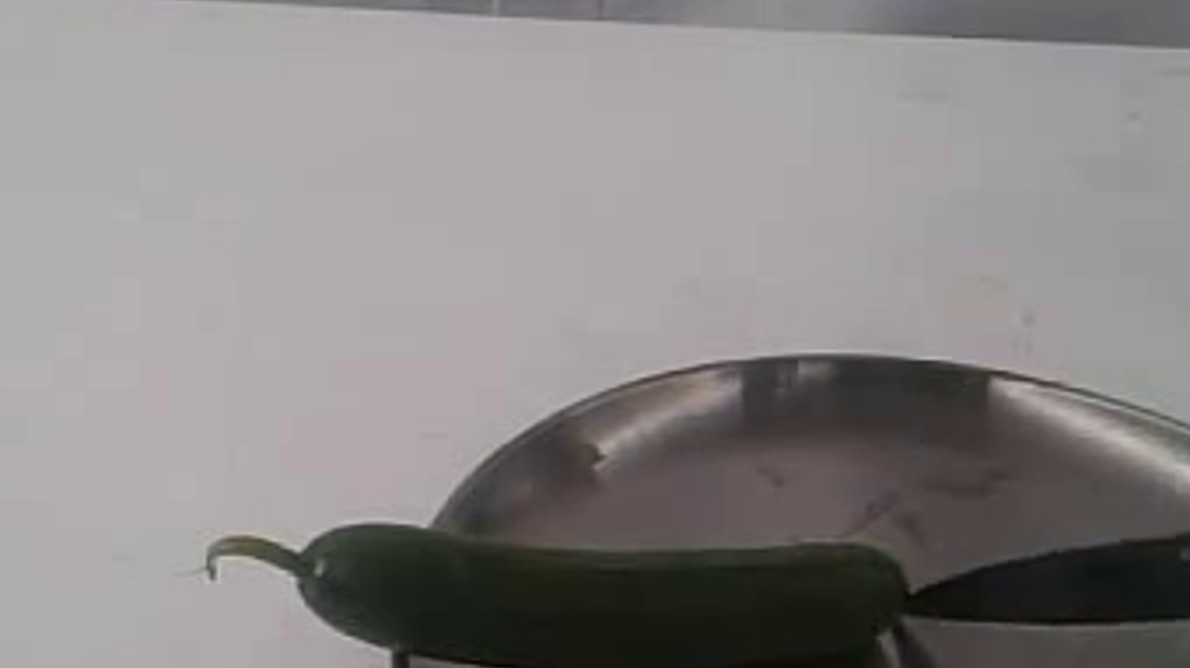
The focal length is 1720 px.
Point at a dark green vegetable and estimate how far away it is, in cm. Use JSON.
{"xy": [400, 589], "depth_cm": 34.7}
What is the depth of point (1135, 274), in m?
0.57
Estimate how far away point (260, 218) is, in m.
0.55
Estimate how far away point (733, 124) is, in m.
0.65
